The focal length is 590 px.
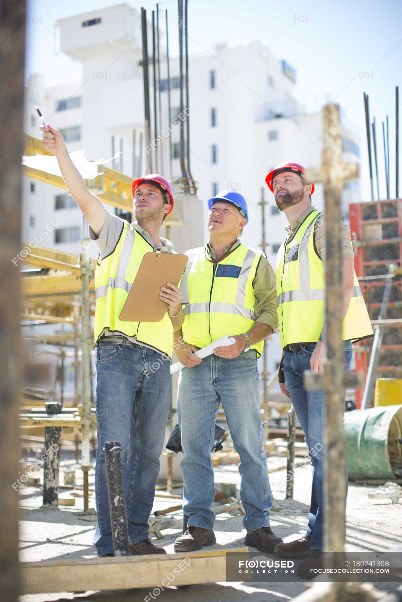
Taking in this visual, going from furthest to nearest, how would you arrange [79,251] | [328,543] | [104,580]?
1. [79,251]
2. [104,580]
3. [328,543]

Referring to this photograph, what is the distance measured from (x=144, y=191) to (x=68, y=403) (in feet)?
52.1

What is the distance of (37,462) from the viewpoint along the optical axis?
28.4ft

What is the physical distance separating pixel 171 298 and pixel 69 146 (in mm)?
39187

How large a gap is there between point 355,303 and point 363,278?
6.14 m

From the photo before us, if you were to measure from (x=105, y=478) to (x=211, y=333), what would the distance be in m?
1.28

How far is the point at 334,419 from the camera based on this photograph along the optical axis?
5.77 feet

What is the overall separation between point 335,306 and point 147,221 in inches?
88.5

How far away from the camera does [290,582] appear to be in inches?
120

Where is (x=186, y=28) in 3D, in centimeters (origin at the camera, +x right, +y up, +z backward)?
(-23, 433, -934)

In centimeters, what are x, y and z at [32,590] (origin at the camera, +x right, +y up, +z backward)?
(-73, -126, -256)

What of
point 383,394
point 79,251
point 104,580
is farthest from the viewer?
point 79,251

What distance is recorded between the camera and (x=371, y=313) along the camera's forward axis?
9.91 meters

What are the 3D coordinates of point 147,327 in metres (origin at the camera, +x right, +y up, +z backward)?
(-0.32, -0.16, -3.59)

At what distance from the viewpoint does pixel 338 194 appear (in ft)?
5.95

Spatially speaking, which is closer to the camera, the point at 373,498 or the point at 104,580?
the point at 104,580

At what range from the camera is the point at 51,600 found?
283cm

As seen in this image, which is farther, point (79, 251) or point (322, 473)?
point (79, 251)

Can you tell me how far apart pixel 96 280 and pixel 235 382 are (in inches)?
44.8

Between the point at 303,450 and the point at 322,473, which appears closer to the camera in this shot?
the point at 322,473

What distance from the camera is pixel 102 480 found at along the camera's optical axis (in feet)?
10.5

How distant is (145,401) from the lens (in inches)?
140

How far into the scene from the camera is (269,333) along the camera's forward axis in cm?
407
